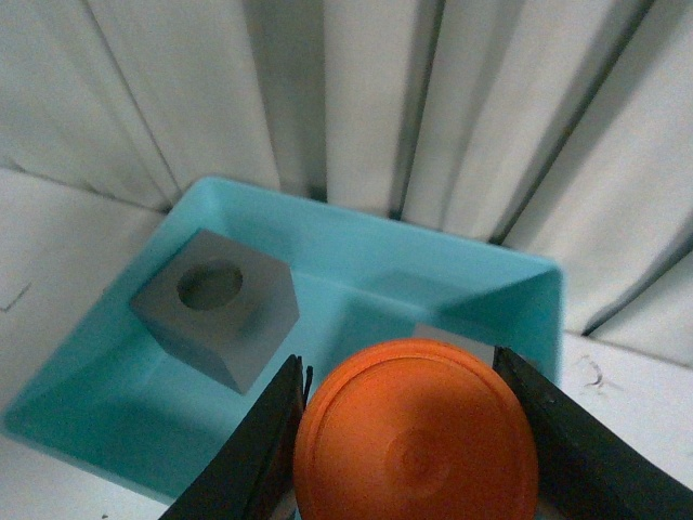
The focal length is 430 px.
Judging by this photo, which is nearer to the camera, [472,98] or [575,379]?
[472,98]

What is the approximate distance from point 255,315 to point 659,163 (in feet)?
0.907

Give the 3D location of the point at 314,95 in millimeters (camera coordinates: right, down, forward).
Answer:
(-23, -118, 299)

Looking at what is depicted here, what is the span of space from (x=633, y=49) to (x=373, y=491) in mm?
233

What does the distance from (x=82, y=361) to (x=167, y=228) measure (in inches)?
4.50

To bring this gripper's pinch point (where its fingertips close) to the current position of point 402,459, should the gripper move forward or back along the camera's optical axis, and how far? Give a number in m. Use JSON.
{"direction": "back", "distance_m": 0.020}

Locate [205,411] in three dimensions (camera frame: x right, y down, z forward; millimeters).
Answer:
(-114, 117, 345)

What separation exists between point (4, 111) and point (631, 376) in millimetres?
634

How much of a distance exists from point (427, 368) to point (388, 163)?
0.809 ft

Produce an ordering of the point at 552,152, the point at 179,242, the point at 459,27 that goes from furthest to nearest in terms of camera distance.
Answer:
the point at 179,242
the point at 552,152
the point at 459,27

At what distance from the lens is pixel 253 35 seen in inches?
10.99

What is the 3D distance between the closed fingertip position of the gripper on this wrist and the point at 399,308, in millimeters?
310

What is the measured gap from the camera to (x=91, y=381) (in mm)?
304

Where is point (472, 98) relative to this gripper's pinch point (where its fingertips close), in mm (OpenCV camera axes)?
(63, -118, 144)

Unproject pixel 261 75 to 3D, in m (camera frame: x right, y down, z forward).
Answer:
(-0.061, -0.135, 0.304)

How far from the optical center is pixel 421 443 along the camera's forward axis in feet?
0.265

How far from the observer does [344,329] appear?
1.301ft

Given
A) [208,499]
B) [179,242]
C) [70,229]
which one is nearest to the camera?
[208,499]

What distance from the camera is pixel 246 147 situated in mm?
346

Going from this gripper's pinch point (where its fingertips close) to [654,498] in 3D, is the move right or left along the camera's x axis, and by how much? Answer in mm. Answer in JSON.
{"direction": "right", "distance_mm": 34}

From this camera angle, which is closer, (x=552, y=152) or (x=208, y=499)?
(x=208, y=499)

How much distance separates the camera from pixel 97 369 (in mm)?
308

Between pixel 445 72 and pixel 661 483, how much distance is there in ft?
0.744

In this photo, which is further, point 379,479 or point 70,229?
point 70,229

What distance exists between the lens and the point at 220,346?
0.971ft

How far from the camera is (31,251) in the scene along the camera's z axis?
1.476 ft

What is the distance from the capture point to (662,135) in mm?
234
